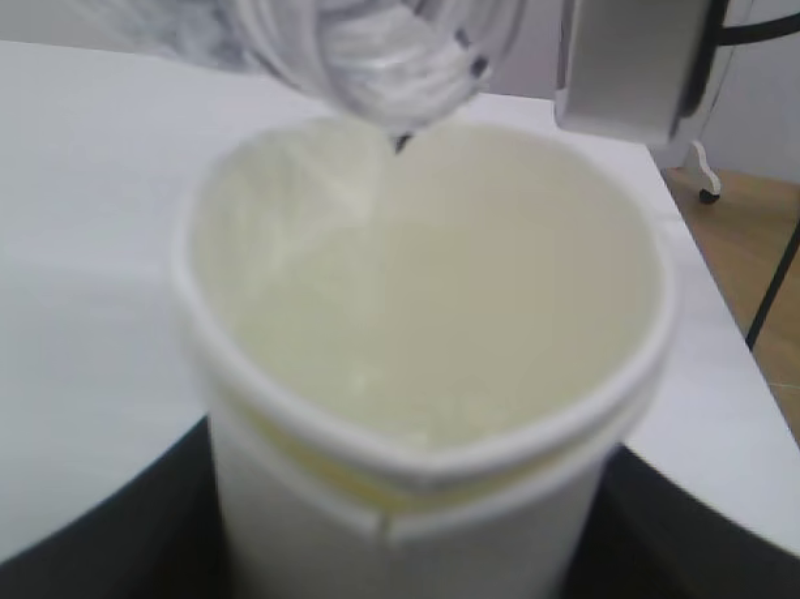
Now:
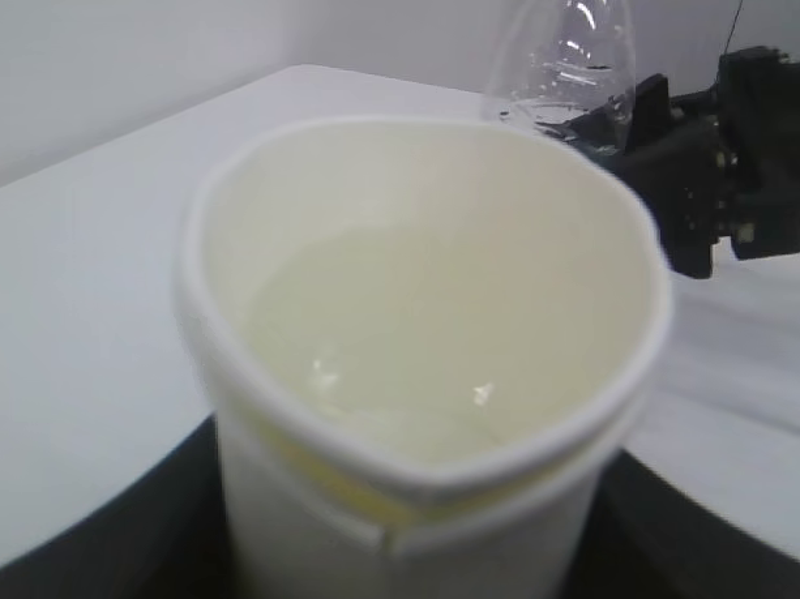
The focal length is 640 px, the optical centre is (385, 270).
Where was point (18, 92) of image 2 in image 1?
out of view
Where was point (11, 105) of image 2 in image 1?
out of view
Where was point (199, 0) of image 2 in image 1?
out of view
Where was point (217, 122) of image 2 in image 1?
out of view
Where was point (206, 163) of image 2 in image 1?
out of view
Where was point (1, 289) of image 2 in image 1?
out of view
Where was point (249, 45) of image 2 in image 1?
out of view
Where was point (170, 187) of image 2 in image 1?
out of view
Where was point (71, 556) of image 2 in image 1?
on the gripper
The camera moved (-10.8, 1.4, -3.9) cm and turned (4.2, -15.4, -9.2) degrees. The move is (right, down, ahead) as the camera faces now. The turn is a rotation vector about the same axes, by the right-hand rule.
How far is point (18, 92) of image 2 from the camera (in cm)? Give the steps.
In image 1: out of view, so can't triangulate
Depth ≈ 40.5 cm
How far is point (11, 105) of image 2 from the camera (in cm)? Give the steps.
In image 1: out of view, so can't triangulate
Depth ≈ 40.2 cm
